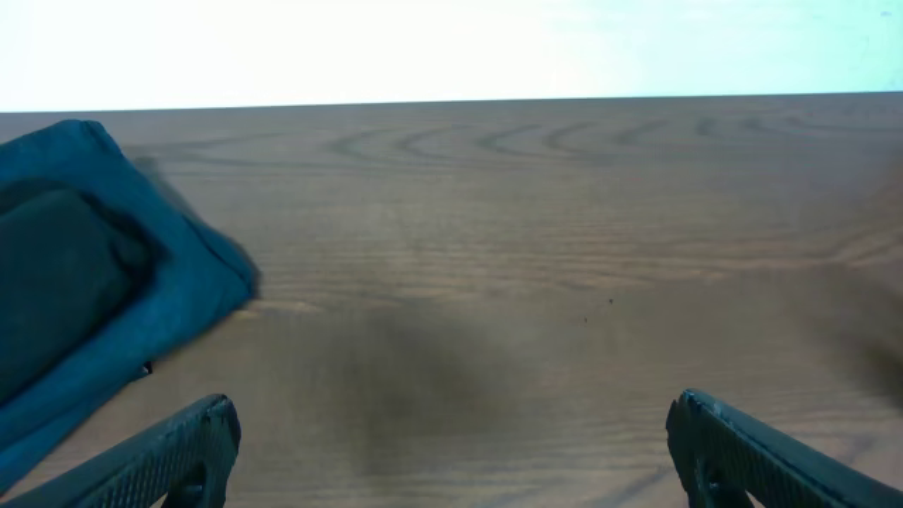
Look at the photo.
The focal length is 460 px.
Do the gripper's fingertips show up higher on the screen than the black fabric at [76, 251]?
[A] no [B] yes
A
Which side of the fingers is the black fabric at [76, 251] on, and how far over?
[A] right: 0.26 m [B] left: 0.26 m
B
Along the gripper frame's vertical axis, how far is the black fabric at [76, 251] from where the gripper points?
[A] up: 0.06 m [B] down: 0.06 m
B
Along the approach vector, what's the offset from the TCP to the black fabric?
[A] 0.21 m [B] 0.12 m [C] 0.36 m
A
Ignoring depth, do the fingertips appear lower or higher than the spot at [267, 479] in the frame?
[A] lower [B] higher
B
